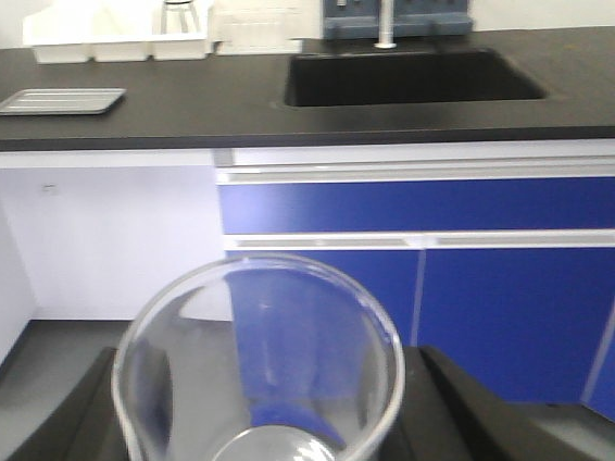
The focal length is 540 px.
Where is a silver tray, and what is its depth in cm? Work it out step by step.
Position in the image: (39, 102)
Edges: (0, 103), (116, 100)
Apparent size = √((116 − 0)² + (103 − 100)²) = 116 px
Actual size ≈ 24.8 cm
Depth = focal length × actual size / apparent size = 540 × 24.8 / 116 = 115.4 cm
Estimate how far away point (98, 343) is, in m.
1.597
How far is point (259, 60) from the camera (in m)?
1.352
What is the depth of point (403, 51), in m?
1.358
